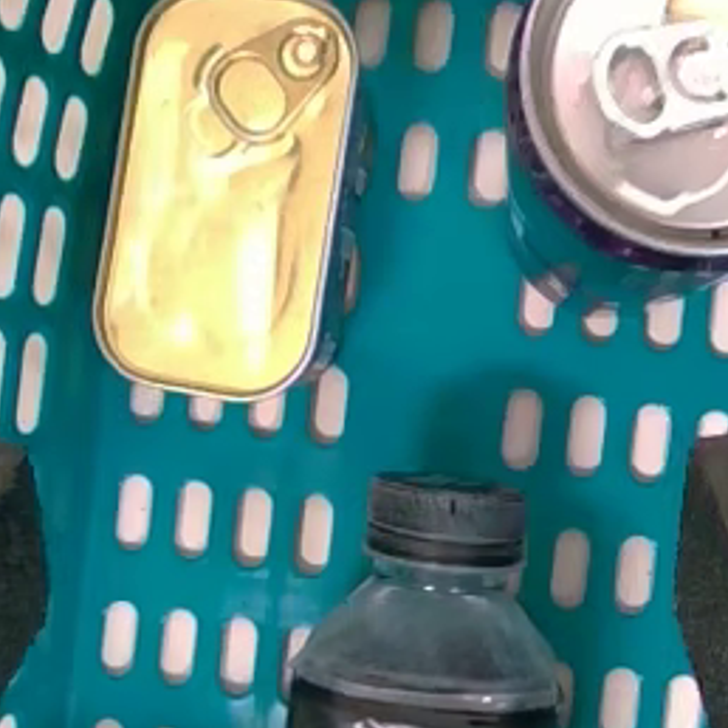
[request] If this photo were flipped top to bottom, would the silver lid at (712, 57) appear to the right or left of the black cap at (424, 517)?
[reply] right
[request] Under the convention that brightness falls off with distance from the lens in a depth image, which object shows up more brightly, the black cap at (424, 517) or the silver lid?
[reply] the silver lid
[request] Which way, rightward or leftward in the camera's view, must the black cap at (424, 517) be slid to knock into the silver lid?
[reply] rightward
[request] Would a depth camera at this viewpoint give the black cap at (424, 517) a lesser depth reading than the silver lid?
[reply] no
